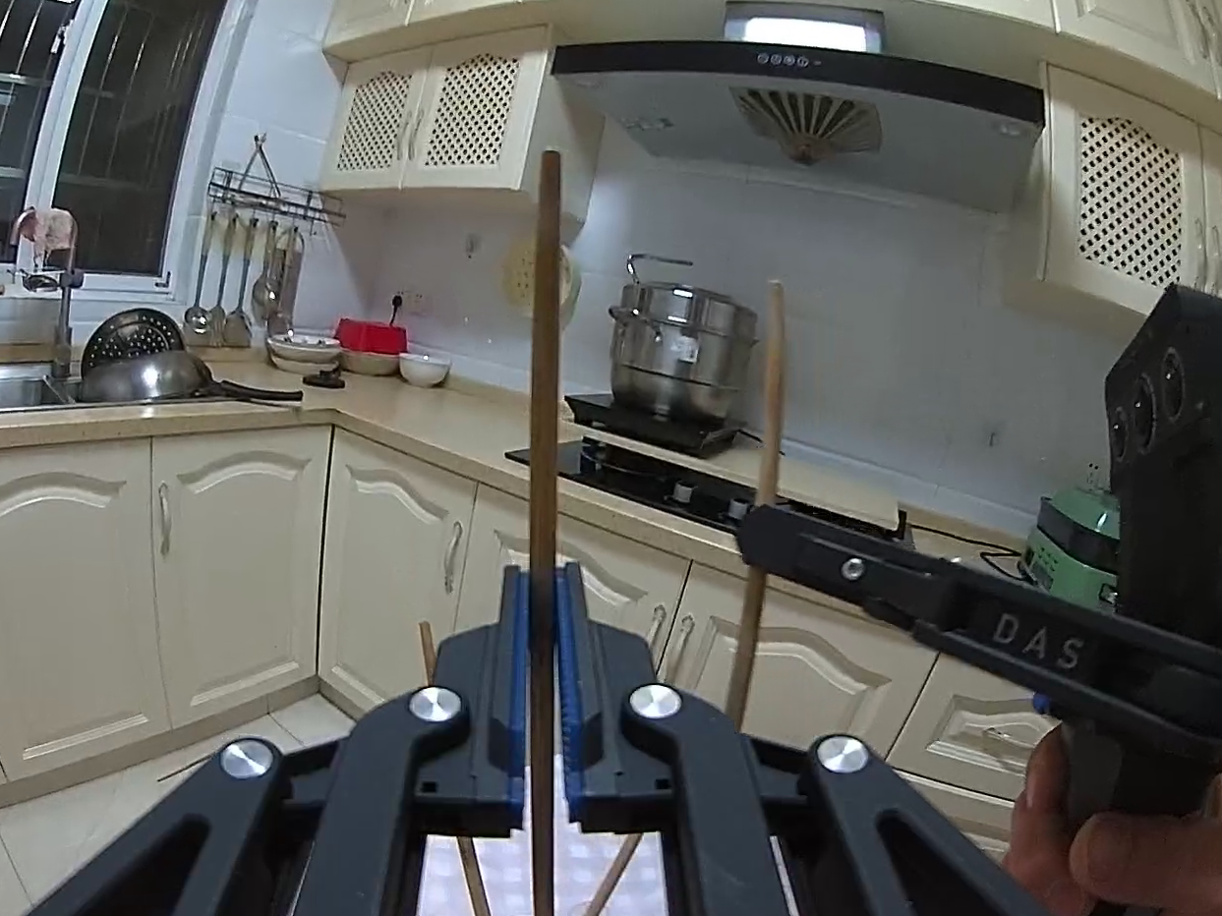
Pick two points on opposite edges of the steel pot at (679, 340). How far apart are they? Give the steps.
Real size ≈ 26.8 cm
Opposite edges: (615, 322), (749, 357)
Apparent size = √((749 − 615)² + (357 − 322)²) = 138 px
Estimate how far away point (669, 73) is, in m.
0.899
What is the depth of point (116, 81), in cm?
108.2
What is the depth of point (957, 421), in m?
1.098
